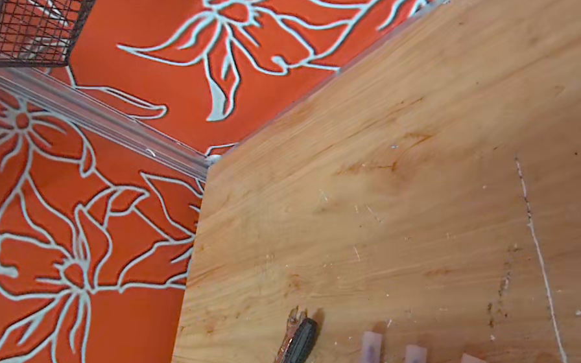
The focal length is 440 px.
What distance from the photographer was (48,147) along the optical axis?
69.4cm

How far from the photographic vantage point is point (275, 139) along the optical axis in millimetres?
636

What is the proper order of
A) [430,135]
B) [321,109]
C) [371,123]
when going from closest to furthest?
[430,135] < [371,123] < [321,109]

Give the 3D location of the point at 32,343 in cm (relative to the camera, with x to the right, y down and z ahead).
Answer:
(-35.7, 21.3, 59.1)

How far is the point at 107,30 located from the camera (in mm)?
607

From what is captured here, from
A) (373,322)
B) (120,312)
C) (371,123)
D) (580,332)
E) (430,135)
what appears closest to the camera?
(580,332)

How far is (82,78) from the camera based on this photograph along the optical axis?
69.5 centimetres

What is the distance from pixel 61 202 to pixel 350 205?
18.48 inches

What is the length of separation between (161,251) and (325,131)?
0.38m

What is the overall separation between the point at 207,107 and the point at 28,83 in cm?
26.4

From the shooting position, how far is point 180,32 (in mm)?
593

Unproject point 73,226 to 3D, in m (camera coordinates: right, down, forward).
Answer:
(-0.333, 0.069, 0.678)

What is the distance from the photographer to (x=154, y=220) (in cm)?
76.3

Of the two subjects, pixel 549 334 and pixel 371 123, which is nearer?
pixel 549 334

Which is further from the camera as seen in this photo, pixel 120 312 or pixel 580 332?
pixel 120 312

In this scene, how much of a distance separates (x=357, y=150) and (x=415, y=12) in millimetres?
161

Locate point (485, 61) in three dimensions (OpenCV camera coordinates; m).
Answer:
(0.166, -0.093, 0.383)

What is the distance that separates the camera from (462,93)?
388 mm

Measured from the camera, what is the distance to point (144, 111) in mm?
738

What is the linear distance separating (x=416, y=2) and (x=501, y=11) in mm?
132

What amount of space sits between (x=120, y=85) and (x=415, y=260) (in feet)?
1.74

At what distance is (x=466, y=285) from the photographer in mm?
312

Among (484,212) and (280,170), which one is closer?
(484,212)
